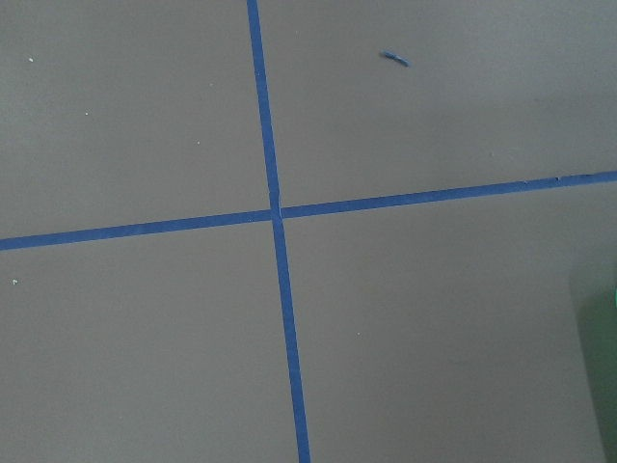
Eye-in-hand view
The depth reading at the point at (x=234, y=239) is 16 inches.
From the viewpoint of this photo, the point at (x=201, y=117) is 16 inches away.
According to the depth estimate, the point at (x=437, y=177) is 16 inches from the camera.
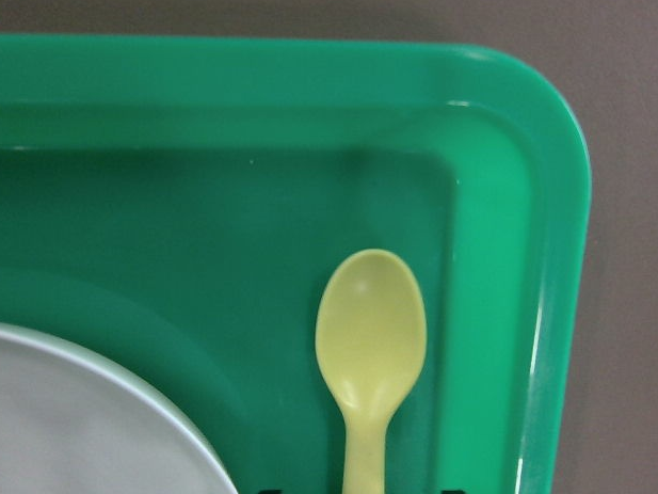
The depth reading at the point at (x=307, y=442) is 7 inches.
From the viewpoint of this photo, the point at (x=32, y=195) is 5 inches away.
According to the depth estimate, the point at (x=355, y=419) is 6 inches from the camera.
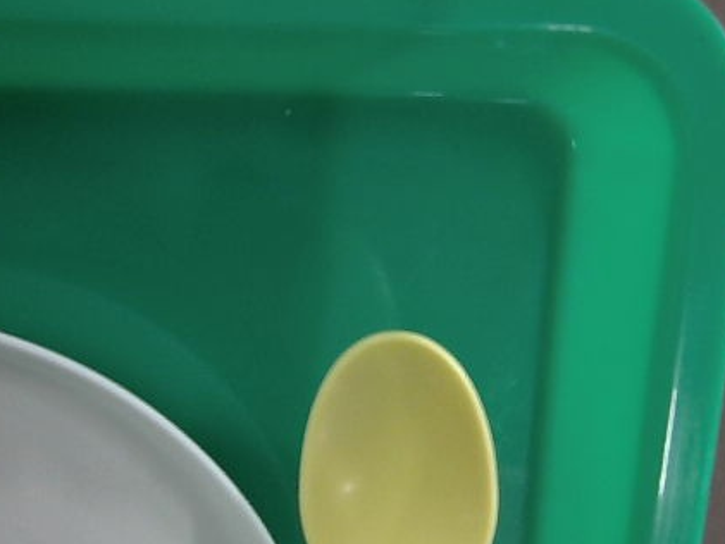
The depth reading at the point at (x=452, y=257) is 7 inches.
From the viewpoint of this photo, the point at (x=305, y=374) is 7 inches away.
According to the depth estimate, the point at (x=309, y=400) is 7 inches from the camera.
